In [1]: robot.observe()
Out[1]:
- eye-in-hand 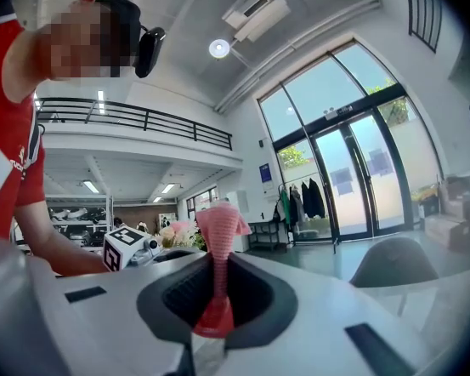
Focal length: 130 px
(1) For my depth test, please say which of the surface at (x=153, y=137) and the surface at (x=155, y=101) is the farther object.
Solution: the surface at (x=155, y=101)
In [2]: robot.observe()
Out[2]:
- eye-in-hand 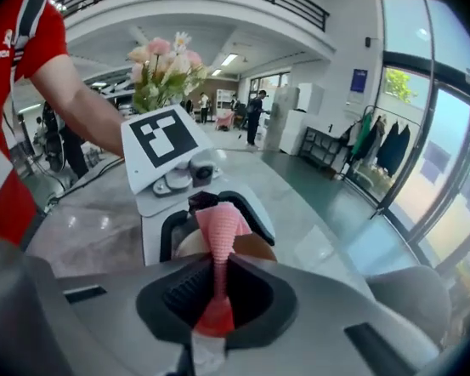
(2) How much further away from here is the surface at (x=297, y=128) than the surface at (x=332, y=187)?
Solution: about 1.8 feet
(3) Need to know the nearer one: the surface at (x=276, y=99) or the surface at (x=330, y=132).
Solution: the surface at (x=330, y=132)
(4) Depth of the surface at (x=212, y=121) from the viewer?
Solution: about 16.1 feet
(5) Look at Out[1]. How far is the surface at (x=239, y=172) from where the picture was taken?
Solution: about 12.9 feet
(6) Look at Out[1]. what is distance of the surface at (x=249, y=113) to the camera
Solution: about 12.0 feet
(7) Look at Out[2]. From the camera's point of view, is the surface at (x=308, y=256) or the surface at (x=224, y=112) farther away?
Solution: the surface at (x=224, y=112)
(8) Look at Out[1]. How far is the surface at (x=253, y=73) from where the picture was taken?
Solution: about 9.7 feet
